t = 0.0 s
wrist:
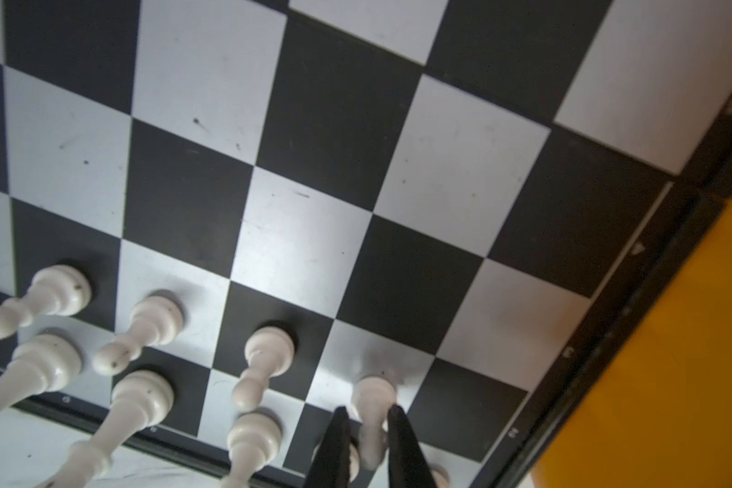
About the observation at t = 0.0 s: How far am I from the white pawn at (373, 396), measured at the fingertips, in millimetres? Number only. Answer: 8
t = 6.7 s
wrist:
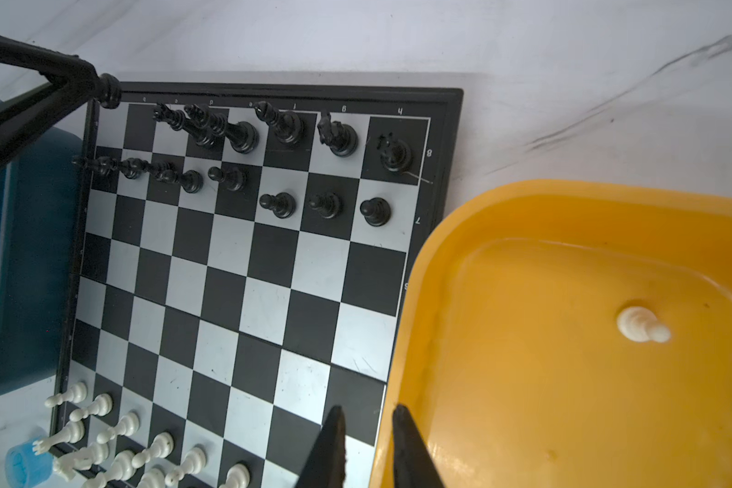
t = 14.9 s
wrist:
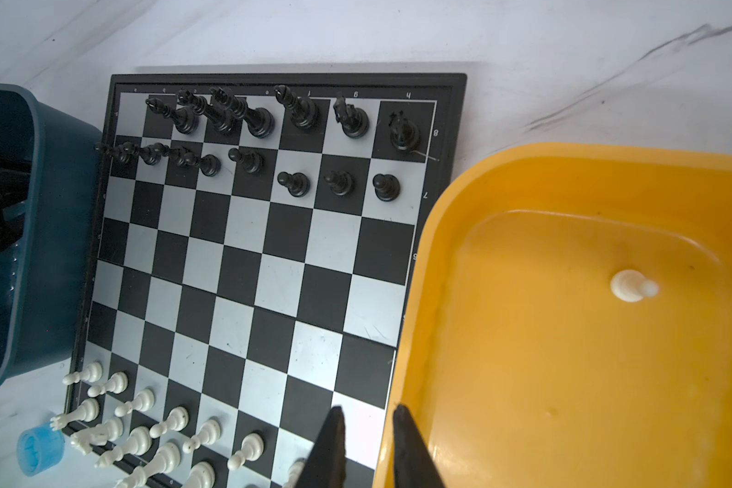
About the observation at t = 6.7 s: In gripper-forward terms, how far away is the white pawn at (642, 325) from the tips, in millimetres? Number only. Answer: 49
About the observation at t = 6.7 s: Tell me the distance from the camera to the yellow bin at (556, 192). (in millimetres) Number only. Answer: 111
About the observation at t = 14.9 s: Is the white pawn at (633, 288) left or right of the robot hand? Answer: right
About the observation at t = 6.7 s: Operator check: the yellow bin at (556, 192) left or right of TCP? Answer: right
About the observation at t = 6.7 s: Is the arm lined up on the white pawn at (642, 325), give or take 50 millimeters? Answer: No
